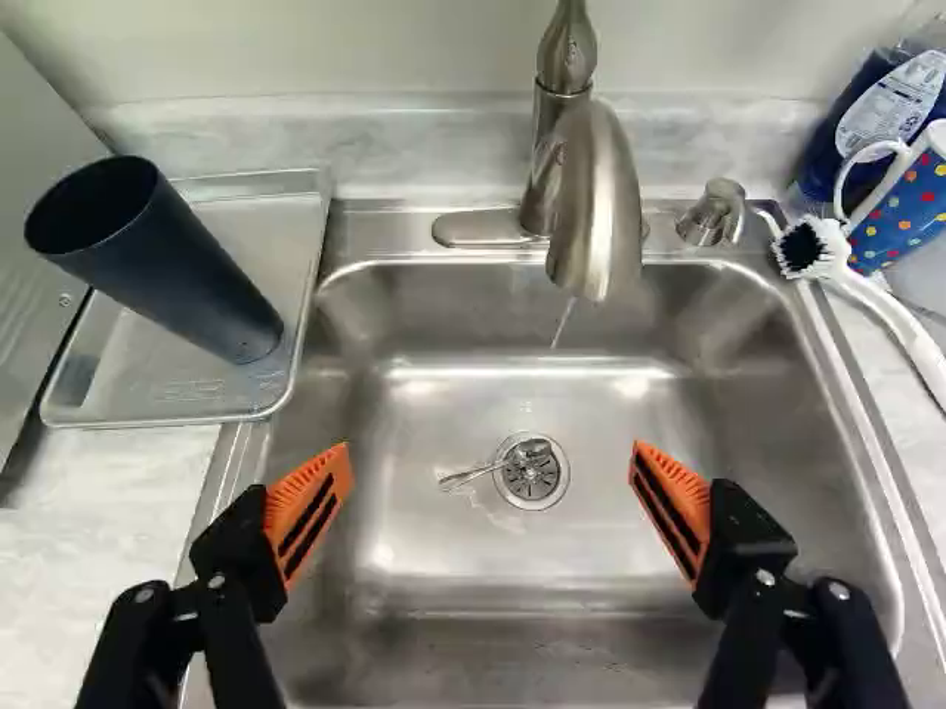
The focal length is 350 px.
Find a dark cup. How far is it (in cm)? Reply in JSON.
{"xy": [145, 250], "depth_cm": 21.8}
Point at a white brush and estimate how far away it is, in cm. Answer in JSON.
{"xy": [813, 250], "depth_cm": 36.9}
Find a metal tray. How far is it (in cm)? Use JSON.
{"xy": [126, 372], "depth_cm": 35.0}
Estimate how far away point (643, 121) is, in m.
0.396
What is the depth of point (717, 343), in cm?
48.0
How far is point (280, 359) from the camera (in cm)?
34.9
